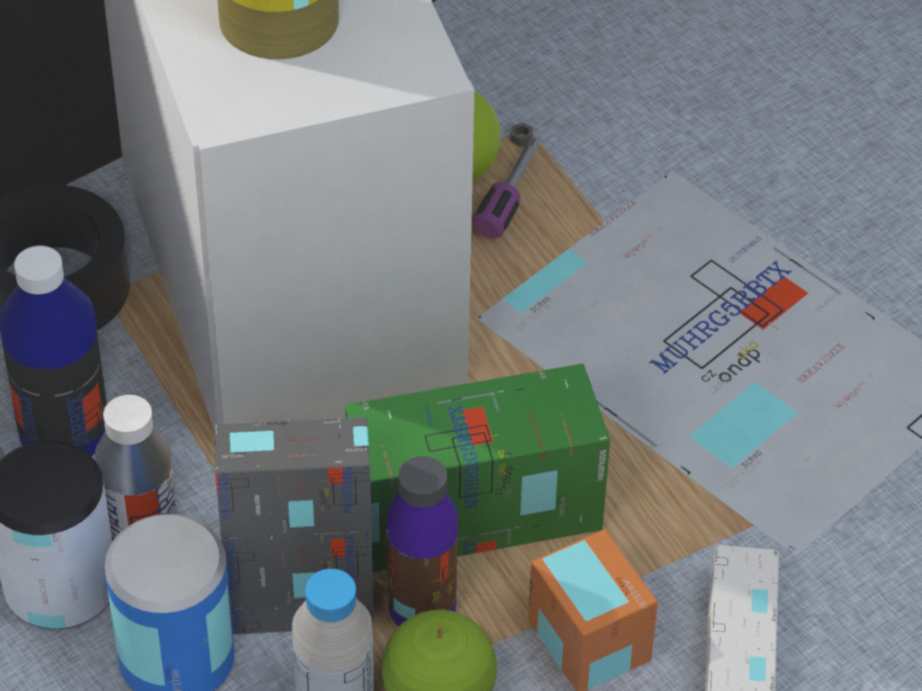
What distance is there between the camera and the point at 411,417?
1.742 m

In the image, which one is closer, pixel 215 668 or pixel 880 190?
pixel 215 668

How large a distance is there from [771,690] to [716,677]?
3.5 centimetres

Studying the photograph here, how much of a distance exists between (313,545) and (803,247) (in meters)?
0.494

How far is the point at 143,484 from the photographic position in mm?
1718

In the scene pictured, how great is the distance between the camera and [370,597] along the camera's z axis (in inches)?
68.04

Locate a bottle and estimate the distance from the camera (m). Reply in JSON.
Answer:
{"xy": [332, 636], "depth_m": 1.626}

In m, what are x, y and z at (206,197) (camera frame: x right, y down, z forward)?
(-0.156, -0.091, 1.662)

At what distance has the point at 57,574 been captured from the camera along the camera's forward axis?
170.1 cm

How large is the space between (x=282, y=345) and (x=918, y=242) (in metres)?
0.501

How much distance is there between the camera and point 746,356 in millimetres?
1909

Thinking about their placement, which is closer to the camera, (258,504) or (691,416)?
(258,504)

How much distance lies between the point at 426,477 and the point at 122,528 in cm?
22.3

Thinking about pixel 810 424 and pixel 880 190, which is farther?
pixel 880 190

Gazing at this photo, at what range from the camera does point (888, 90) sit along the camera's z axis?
2.089 m

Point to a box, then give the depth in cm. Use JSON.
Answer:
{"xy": [496, 456], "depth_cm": 172.2}

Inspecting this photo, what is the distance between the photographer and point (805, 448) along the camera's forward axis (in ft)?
6.086

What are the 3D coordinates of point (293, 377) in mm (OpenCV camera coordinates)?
(-113, 21, 1815)

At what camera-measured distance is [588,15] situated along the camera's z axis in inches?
84.26
